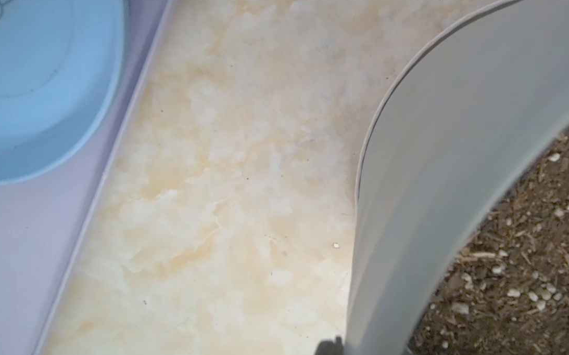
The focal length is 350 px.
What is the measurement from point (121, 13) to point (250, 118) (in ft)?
0.27

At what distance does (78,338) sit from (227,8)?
0.26 metres

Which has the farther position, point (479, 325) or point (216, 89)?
point (216, 89)

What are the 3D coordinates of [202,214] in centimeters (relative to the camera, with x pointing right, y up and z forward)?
(-5.2, -2.2, 24.8)

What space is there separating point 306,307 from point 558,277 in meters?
0.17

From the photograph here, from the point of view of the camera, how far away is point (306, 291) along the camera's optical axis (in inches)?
10.03

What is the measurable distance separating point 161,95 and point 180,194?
0.200ft

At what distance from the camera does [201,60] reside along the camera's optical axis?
213mm

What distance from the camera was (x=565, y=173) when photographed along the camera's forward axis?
4.47 inches

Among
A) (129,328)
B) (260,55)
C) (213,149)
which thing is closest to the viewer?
(260,55)

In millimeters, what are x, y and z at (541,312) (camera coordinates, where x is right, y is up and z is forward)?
(101, -50, 127)

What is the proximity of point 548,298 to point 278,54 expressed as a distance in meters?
0.17

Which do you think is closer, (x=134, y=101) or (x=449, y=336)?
(x=449, y=336)

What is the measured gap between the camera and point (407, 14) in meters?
0.18

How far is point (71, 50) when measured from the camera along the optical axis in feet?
0.73

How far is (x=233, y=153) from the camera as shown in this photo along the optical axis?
0.23 m

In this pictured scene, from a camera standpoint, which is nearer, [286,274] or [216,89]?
[216,89]

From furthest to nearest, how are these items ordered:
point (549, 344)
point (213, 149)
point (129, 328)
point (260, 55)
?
point (129, 328)
point (213, 149)
point (260, 55)
point (549, 344)

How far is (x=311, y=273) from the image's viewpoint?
24.9 cm

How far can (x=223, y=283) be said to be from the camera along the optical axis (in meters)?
0.26

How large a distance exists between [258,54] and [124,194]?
0.13 metres

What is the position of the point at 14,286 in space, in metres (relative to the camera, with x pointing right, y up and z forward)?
(-0.188, -0.071, 0.294)

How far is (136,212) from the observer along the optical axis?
0.26m
